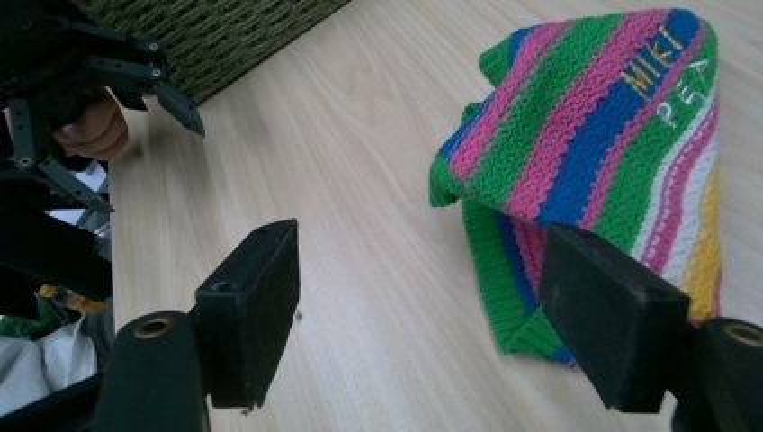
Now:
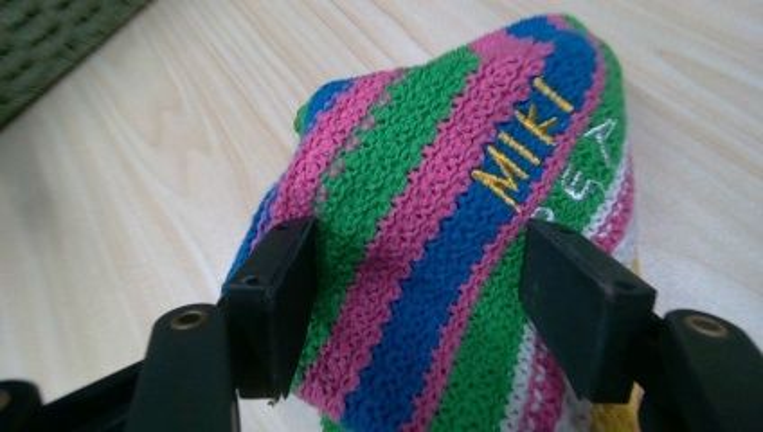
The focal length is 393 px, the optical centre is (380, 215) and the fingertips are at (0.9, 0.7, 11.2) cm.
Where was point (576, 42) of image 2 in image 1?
[686, 12]
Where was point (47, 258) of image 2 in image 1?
[266, 161]
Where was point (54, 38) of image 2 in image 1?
[285, 22]
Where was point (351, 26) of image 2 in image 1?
[505, 20]
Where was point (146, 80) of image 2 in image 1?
[343, 52]
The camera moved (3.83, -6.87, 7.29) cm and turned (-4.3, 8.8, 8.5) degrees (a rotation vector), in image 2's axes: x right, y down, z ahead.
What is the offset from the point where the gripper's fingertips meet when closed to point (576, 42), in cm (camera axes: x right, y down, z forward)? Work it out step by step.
Same point in image 1: (686, 12)
Lens distortion: small
With the camera's turn undone = (686, 12) rotated by (4.3, -8.8, -8.5) degrees = (577, -42)
Disparity in y = -42 - 42 = -84 px
Pixels from centre = -42 - 215 = -257 px
Depth = (focal length * move down - pixels from centre * move ahead) / disparity = (393 * (-6.87) - (-257) * 7.29) / (-84) = (-2699.91 - (-1873.53)) / (-84) = -826.38 / (-84) = 9.8 cm
Right of the camera = (x - centre x) * depth / focal length = (576 - 380) * 9.8 / 393 = 4.9 cm
Down from the camera = (y - centre y) * depth / focal length = (42 - 215) * 9.8 / 393 = -4.3 cm
From the fingertips = (right, down, depth) - fingertips = (4.9, -4.3, 9.8) - (0.9, 0.7, 11.2) = (4.0, -5.0, -1.4) cm
Would closing now pinch that exact spot? no
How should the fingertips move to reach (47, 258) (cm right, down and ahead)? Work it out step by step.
Same point in image 1: (266, 161)
Lens distortion: small
With the camera's turn undone = (266, 161) rotated by (4.3, -8.8, -8.5) degrees = (186, 150)
Disparity in x = 186 - 47 = 139 px
Pixels from centre = 186 - 380 = -194 px
Depth = (focal length * move right - pixels from centre * move ahead) / disparity = (393 * 3.83 - (-194) * 7.29) / 139 = (1505.19 - (-1414.26)) / 139 = 2919.45 / 139 = 21.0 cm
Right of the camera: about -18.0 cm
Down from the camera: about 2.3 cm
From the fingertips = (right, down, depth) - fingertips = (-18.0, 2.3, 21.0) - (0.9, 0.7, 11.2) = (-18.9, 1.6, 9.8) cm
Would closing now pinch that exact spot? no
